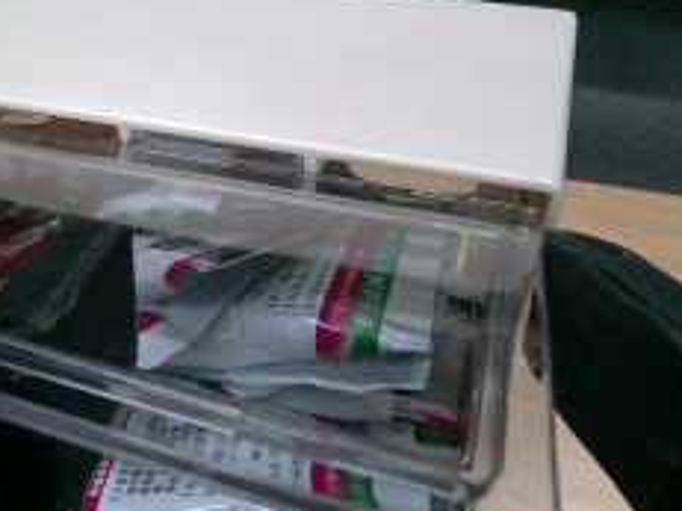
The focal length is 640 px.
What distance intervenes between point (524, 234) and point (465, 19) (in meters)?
0.07

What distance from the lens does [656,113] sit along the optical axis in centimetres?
151.8

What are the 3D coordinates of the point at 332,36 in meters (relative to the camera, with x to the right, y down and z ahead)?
(-0.002, -0.052, 0.153)

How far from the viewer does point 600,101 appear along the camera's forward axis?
1555mm

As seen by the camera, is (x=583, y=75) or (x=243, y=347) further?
(x=583, y=75)

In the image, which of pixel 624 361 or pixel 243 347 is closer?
pixel 624 361

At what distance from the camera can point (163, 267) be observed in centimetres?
13.9

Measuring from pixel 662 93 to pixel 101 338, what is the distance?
5.657ft

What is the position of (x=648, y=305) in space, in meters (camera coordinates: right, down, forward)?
(0.036, 0.006, 0.080)

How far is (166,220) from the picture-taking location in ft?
0.47

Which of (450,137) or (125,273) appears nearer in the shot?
(125,273)

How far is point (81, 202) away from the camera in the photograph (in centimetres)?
14.2

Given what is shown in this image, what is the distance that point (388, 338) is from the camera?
13.1 cm

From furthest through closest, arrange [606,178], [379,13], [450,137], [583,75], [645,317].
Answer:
[583,75] > [606,178] > [379,13] > [450,137] > [645,317]

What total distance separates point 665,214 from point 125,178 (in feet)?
1.34

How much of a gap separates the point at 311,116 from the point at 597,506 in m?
0.28

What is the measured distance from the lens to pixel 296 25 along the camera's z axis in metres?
0.16

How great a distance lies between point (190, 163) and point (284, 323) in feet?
0.14

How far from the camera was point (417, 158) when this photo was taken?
12.3 centimetres

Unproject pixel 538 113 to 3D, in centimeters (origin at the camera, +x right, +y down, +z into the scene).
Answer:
(3.9, -2.8, 13.2)

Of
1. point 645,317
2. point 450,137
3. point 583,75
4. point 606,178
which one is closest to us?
point 645,317

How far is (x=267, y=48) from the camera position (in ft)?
0.50

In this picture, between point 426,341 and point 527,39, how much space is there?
7.4 cm
